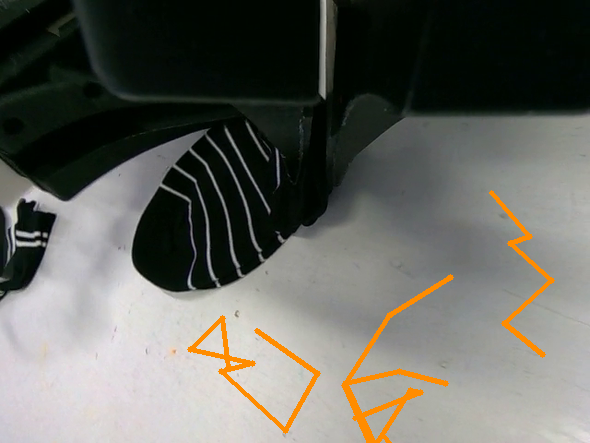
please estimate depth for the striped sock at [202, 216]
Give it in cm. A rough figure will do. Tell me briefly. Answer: Roughly 19cm from the viewpoint.
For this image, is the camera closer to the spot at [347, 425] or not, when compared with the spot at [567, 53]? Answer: No
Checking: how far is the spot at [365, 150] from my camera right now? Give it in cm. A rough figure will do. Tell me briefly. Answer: Looks like 15cm.
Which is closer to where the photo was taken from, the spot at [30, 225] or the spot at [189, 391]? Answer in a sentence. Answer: The spot at [189, 391] is closer.
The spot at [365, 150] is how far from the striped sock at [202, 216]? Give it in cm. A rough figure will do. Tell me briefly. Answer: About 9cm apart.
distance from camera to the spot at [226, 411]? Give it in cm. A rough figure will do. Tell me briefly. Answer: Approximately 15cm.
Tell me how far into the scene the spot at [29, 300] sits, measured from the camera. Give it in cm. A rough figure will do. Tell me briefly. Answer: 29cm, roughly.
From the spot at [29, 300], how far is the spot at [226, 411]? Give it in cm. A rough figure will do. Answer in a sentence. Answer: It's about 24cm.
